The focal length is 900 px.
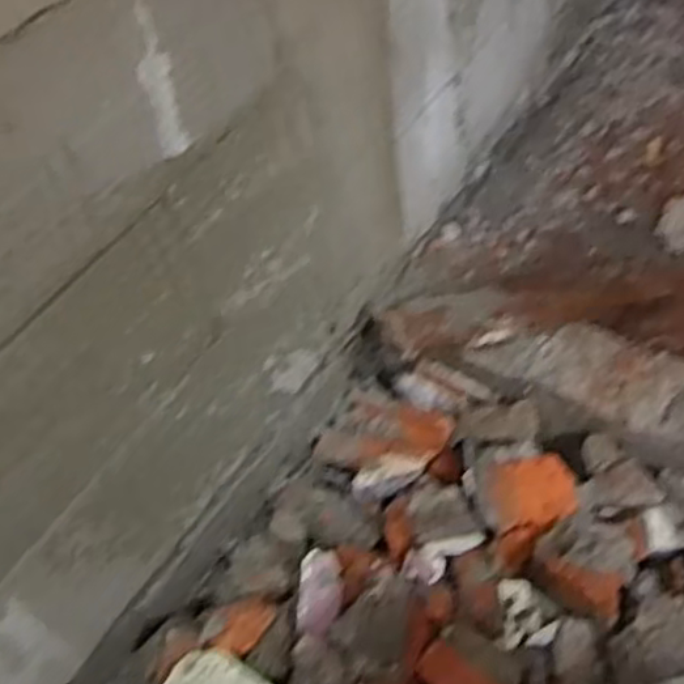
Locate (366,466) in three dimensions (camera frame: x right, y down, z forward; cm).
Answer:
(3.2, 15.2, 111.0)

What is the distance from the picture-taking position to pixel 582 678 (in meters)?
0.92

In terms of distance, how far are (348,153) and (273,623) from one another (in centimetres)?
53.4

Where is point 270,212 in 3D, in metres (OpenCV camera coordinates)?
(-0.074, -0.135, 0.937)

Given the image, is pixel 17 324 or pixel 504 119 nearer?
pixel 17 324

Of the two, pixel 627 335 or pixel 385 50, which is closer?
pixel 385 50

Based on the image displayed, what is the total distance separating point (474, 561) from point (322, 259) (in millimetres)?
392

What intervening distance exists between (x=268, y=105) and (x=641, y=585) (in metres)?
0.66

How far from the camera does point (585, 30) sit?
1.58m

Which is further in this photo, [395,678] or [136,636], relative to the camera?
[136,636]

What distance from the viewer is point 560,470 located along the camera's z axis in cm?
103.2

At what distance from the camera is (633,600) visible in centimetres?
98.0

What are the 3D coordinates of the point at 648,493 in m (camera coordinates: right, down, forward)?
(0.363, 0.179, 1.049)

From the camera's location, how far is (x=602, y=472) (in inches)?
42.91

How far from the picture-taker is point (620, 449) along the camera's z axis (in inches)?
43.39

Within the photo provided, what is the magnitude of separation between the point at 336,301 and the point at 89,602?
17.56 inches

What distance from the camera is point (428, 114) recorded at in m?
1.17

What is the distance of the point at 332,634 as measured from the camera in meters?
0.94

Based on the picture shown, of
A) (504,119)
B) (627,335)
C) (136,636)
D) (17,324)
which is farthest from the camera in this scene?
(504,119)

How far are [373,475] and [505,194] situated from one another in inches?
21.20

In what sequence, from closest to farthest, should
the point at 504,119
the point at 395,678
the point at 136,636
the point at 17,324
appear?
the point at 17,324
the point at 395,678
the point at 136,636
the point at 504,119

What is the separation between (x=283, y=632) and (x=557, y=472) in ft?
1.17

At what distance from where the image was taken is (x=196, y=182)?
0.82 meters
